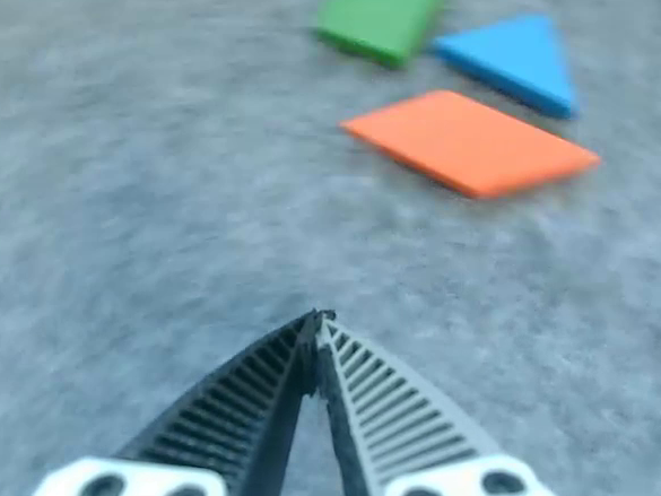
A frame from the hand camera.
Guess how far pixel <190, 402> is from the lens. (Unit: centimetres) approximately 9.4 centimetres
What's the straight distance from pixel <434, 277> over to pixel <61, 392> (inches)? approximately 5.3 inches
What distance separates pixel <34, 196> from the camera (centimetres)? approximately 20.3 centimetres
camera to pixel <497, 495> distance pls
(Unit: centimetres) approximately 7.2 centimetres
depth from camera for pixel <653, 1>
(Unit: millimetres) approximately 157 millimetres
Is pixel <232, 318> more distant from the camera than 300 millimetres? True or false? false
